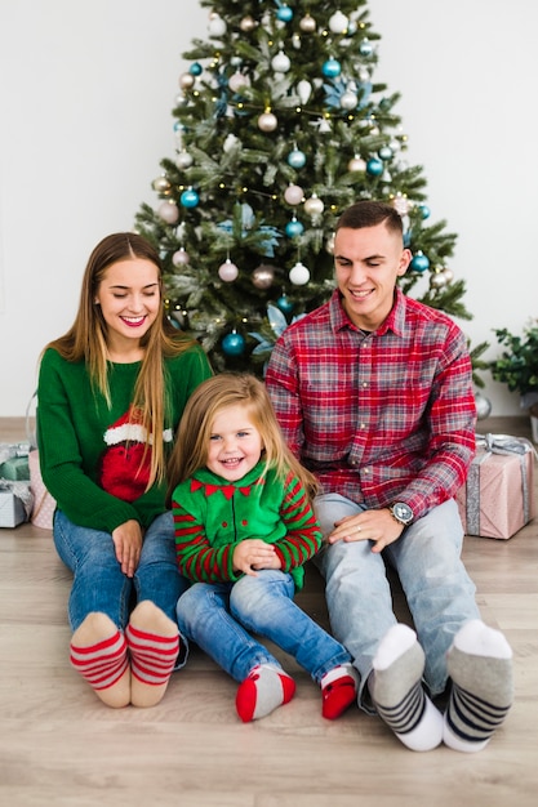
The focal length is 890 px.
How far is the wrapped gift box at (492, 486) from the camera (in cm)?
250.2
